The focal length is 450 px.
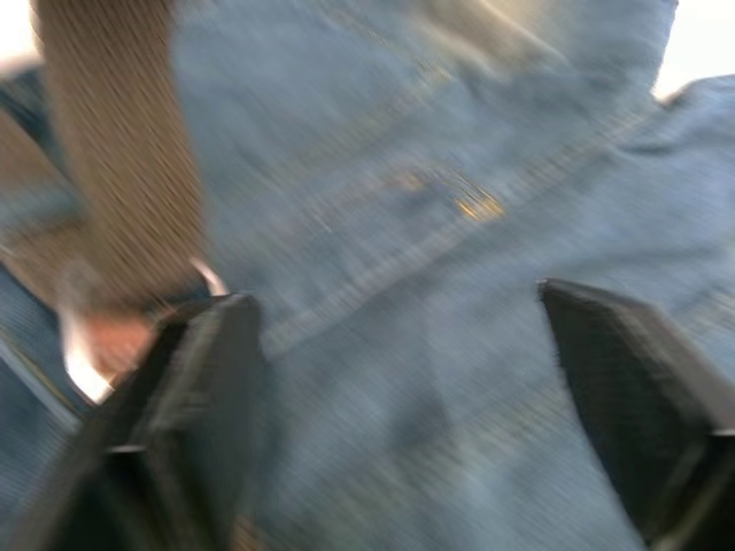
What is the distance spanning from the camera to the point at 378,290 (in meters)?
0.181

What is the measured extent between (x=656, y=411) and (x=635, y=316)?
1.6 centimetres

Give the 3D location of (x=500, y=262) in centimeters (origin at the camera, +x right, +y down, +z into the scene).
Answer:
(5.7, -0.5, 19.3)

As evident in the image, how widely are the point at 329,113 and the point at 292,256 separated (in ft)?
0.340

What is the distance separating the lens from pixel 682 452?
0.060 m

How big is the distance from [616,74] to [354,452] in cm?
26.2

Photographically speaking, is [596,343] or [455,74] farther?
[455,74]

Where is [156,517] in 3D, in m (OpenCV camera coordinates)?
(-0.028, 0.033, 0.060)

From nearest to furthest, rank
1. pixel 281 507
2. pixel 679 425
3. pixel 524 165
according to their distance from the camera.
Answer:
1. pixel 679 425
2. pixel 281 507
3. pixel 524 165

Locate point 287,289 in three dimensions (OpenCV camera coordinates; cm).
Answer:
(-3.1, 0.7, 18.0)

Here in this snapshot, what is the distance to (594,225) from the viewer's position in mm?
208

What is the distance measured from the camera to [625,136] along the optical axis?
0.761ft

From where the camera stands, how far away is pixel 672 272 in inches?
7.94

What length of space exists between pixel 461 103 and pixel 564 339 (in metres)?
0.202

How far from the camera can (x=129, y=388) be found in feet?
0.207

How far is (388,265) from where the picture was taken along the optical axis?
0.614 feet

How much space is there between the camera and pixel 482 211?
0.207m

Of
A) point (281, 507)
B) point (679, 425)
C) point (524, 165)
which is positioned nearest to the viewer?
point (679, 425)

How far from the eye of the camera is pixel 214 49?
0.279 metres

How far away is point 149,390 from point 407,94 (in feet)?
0.792

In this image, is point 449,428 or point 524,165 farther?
point 524,165

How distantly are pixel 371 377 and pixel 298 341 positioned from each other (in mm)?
30
